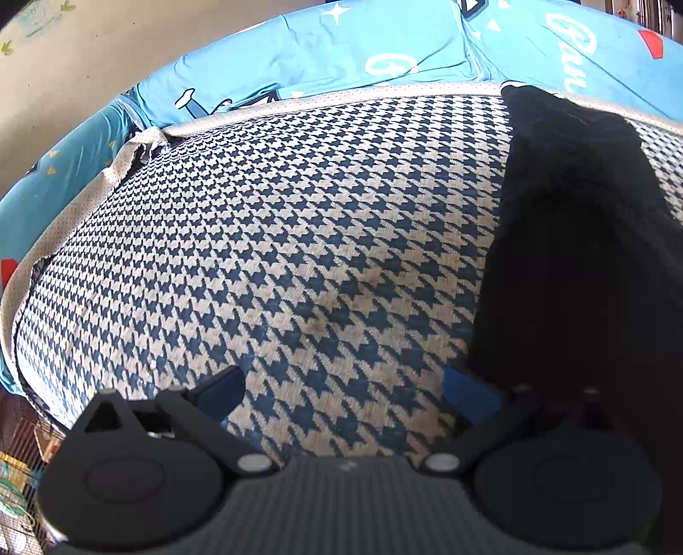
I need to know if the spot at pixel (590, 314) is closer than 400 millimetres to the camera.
Yes.
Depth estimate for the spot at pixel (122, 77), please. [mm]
732 millimetres.
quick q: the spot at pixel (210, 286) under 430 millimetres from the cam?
Yes.
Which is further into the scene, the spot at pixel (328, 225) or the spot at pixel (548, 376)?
The spot at pixel (328, 225).
